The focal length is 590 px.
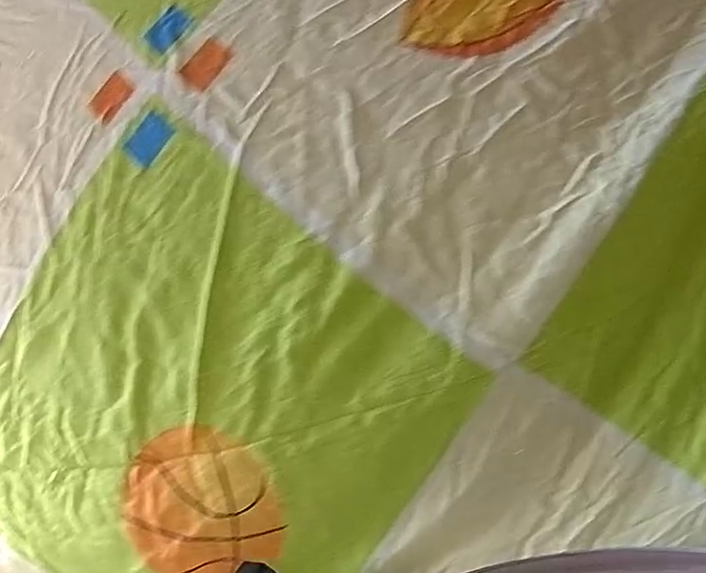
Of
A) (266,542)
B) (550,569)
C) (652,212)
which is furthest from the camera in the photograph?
(266,542)

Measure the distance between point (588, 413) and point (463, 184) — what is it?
19.1cm

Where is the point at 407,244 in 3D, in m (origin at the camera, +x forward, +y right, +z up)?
(0.405, 0.037, 0.029)

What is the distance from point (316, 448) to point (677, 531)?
11.32 inches

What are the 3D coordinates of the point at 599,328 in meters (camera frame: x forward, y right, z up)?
(0.392, 0.175, -0.027)

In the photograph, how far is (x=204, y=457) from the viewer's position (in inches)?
16.82

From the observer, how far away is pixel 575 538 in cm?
39.6

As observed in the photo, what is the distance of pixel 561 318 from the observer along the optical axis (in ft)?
1.283

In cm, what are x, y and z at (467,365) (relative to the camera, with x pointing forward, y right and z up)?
(39.7, 7.9, -5.4)

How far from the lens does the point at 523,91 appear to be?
15.67 inches

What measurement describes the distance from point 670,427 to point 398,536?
0.745 ft

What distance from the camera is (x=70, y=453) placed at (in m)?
0.452

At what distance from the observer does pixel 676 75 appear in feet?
1.242

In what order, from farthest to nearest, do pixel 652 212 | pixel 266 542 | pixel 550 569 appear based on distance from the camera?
pixel 266 542 → pixel 652 212 → pixel 550 569

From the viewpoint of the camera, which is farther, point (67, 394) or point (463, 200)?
point (67, 394)

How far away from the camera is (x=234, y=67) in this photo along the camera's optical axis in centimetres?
44.1

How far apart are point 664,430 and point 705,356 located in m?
0.066

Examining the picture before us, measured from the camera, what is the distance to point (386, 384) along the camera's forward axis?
1.334 feet

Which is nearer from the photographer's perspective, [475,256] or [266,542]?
[475,256]

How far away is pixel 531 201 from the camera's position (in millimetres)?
394

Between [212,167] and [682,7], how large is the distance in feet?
1.264

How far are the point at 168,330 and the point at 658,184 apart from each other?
374 millimetres
